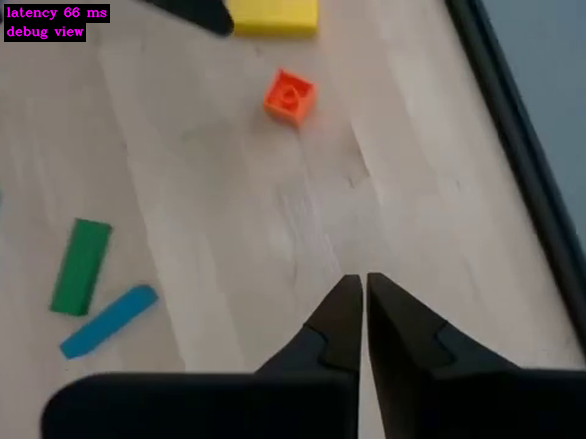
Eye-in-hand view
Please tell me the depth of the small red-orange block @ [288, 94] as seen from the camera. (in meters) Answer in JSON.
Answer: {"estimate_m": 0.320}
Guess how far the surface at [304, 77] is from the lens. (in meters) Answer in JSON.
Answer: {"estimate_m": 0.339}
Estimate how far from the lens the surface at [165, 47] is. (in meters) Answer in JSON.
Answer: {"estimate_m": 0.355}
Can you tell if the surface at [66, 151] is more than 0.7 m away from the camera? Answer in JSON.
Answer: {"estimate": false}
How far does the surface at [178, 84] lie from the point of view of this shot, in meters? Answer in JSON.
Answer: {"estimate_m": 0.349}
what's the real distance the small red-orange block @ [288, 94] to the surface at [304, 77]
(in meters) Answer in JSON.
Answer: {"estimate_m": 0.032}
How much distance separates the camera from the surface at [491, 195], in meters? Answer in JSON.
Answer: {"estimate_m": 0.311}
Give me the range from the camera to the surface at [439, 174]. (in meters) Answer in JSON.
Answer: {"estimate_m": 0.318}
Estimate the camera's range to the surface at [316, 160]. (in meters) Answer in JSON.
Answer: {"estimate_m": 0.329}
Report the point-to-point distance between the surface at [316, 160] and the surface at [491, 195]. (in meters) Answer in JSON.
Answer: {"estimate_m": 0.145}
